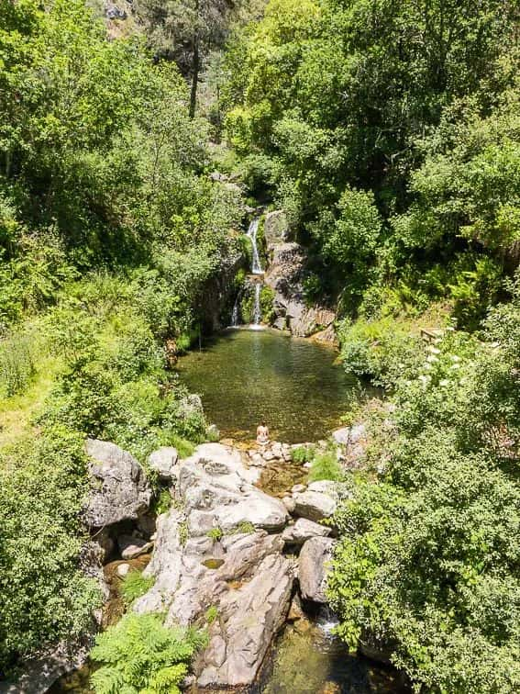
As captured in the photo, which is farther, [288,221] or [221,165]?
[221,165]

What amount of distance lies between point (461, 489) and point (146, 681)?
4993 millimetres

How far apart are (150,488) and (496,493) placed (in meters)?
7.18

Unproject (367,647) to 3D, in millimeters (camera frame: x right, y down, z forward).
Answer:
(1702, 4765, 6898)

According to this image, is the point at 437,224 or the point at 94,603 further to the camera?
the point at 437,224

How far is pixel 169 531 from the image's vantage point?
29.5 feet

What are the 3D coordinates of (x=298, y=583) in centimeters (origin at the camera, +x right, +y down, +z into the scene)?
(73, 446, 821)

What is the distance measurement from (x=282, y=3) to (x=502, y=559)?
3958 cm

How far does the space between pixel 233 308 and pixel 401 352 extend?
60.5 feet

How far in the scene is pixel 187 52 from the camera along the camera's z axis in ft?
158

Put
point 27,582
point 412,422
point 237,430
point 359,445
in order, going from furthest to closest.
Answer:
point 237,430, point 359,445, point 412,422, point 27,582

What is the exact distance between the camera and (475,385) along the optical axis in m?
6.91

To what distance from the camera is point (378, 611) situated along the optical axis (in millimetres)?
5984

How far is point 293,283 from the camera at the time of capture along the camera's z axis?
28266 mm

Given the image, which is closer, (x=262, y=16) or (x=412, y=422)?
(x=412, y=422)

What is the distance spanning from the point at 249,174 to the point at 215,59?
67.0 ft

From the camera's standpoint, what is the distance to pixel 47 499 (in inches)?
295

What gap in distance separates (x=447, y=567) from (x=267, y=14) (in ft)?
140

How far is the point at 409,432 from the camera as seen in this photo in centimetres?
761

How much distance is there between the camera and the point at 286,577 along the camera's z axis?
803 cm

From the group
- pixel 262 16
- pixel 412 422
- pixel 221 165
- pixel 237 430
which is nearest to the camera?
pixel 412 422

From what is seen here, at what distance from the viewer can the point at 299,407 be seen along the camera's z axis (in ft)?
50.4

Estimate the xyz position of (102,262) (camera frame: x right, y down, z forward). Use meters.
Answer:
(-6.76, -3.64, 18.64)
